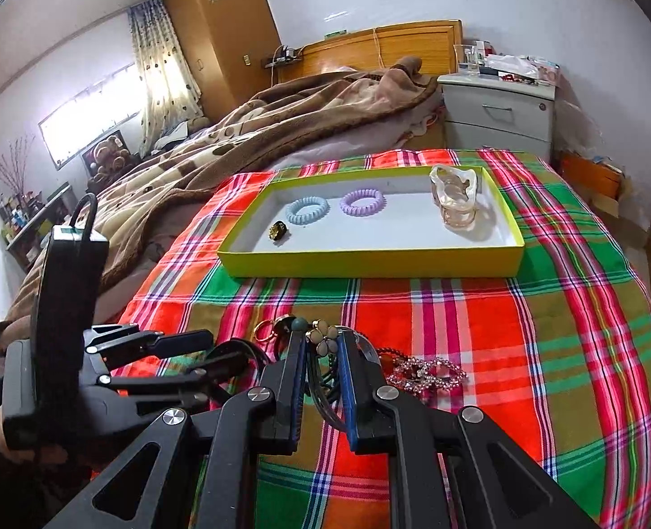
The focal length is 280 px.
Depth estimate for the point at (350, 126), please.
64.0 cm or so.
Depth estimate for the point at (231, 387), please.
18.2 cm or so.
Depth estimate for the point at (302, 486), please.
12.0 cm or so.
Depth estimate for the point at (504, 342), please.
15.6 cm or so.
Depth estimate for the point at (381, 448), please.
6.4 cm or so.
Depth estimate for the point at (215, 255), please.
31.7 cm or so.
